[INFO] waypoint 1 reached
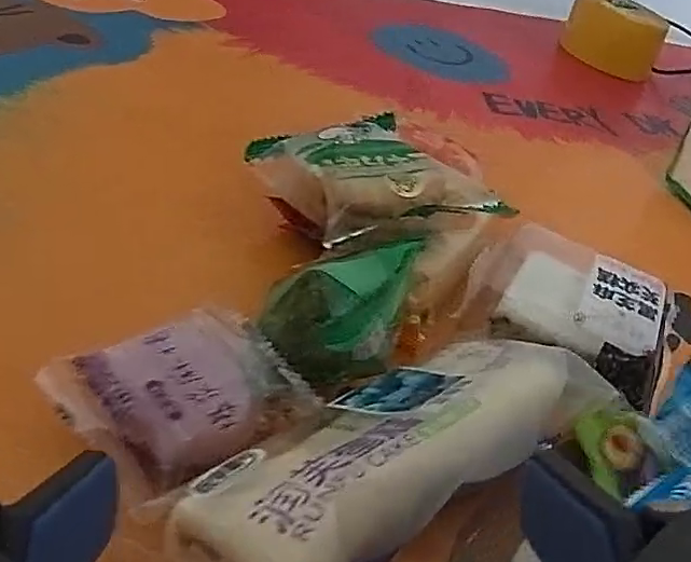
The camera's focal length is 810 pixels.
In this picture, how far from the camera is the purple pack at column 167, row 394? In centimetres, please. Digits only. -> 18.9
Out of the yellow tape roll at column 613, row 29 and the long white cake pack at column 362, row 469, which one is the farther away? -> yellow tape roll
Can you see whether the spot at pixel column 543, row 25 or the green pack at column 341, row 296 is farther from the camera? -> spot at pixel column 543, row 25
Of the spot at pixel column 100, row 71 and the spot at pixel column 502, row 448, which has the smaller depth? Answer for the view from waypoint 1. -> spot at pixel column 502, row 448
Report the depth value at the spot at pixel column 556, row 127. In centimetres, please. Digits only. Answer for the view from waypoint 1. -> 45.3
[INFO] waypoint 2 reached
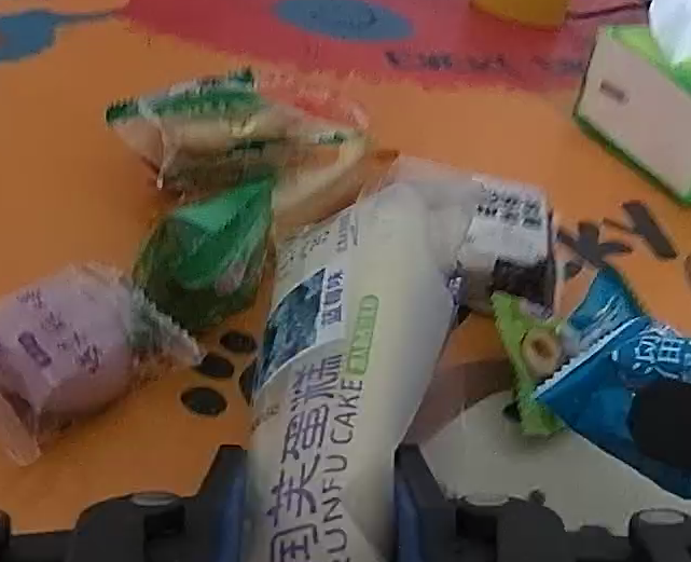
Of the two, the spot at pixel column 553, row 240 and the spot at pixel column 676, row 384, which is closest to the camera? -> spot at pixel column 676, row 384
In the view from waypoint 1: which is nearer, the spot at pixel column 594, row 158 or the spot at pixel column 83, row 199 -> spot at pixel column 83, row 199
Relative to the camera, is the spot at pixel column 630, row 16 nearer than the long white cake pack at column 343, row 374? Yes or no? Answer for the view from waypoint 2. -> No.
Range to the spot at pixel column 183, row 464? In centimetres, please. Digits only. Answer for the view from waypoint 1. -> 17.9
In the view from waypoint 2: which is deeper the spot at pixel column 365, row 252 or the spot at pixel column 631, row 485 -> spot at pixel column 631, row 485
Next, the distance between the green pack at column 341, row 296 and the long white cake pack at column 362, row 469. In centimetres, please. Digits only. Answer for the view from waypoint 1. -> 5.5
